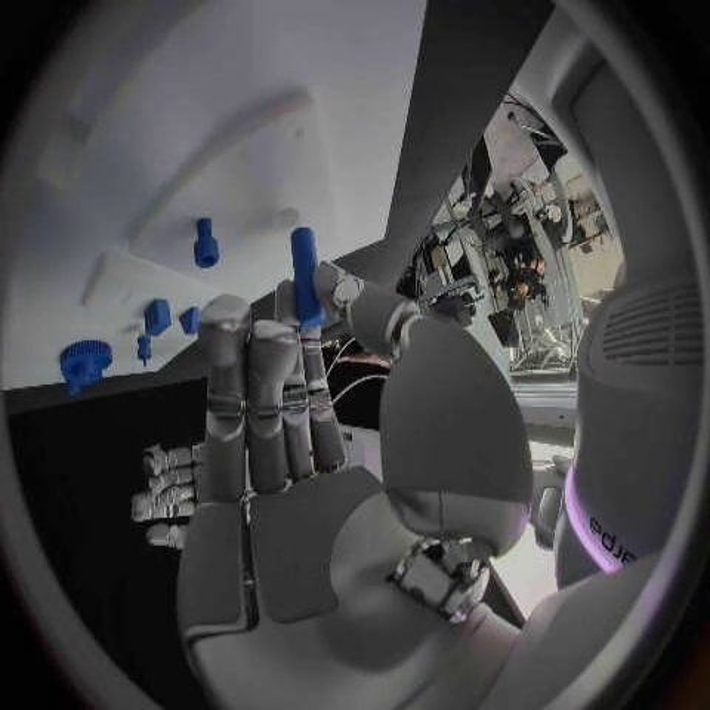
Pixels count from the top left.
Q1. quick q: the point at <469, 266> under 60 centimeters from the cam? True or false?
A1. False.

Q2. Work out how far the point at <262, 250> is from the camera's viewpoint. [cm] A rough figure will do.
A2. About 14 centimeters.

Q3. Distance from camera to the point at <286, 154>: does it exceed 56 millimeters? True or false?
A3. True.

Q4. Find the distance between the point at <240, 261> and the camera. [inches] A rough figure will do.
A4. The camera is 5 inches from the point at <240, 261>.

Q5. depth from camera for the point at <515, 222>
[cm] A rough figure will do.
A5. Estimated at 148 centimeters.

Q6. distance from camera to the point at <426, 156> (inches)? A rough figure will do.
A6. Roughly 4 inches from the viewpoint.

